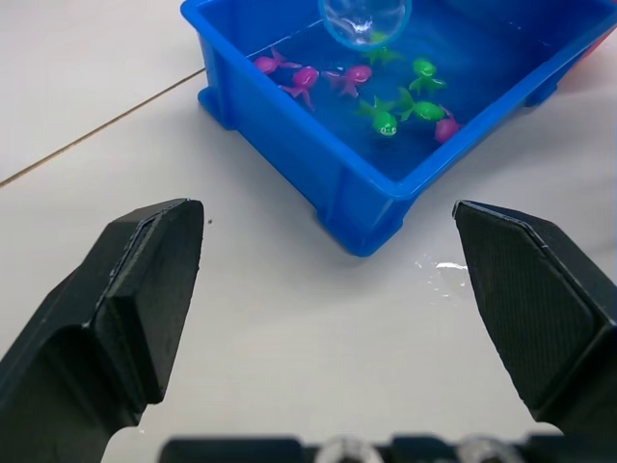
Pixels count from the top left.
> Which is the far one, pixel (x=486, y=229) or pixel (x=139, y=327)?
pixel (x=486, y=229)
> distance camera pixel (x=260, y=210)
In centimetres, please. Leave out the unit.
26.1
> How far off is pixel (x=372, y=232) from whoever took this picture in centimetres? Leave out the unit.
23.1
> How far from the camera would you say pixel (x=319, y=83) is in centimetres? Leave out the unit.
29.3
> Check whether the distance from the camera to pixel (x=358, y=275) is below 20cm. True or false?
false
